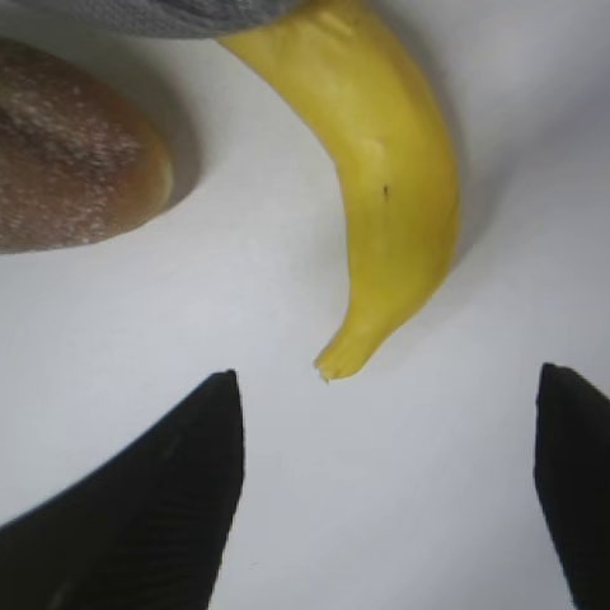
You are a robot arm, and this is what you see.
Input: State whether the gripper appears to the left or right of the bread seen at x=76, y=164 in the photo.
Output: Right
Input: The bread is where the banana has to end up. Which way does it move, left or right?
Output: Left
Input: Up or down: where is the banana in the image relative to the bread?
Output: Up
